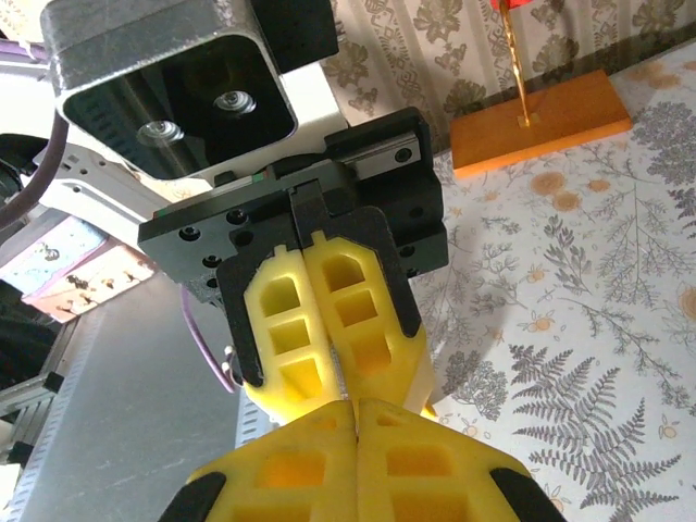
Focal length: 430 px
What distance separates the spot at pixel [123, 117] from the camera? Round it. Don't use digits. nine centimetres
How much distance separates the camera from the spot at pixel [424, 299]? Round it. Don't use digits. forty-eight centimetres
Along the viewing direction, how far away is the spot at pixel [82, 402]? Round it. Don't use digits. sixty-five centimetres
